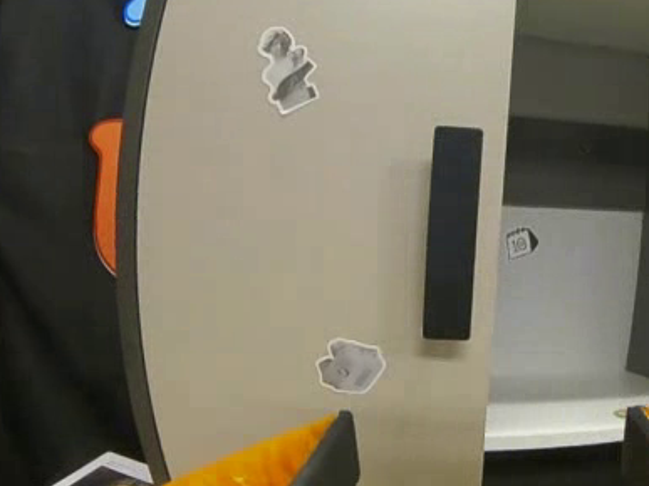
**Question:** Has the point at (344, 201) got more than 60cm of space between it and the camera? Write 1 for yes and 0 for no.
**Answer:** 0

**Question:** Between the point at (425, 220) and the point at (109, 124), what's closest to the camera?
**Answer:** point at (425, 220)

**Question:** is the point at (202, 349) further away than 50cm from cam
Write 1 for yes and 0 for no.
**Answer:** 0

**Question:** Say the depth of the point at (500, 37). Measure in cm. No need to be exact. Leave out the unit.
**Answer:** 32

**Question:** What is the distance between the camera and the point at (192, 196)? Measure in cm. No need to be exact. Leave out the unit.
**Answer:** 36

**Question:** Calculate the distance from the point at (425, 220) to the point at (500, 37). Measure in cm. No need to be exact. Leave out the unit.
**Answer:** 15

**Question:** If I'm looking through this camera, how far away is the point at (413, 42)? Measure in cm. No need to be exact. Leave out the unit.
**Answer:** 33

